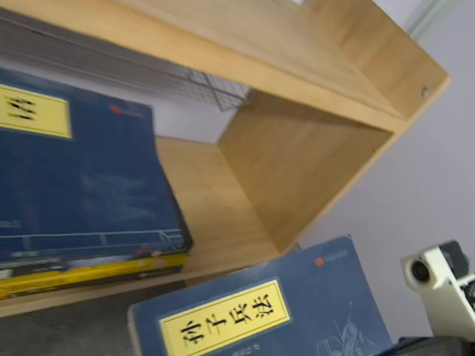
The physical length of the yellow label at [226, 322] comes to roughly 87 mm.
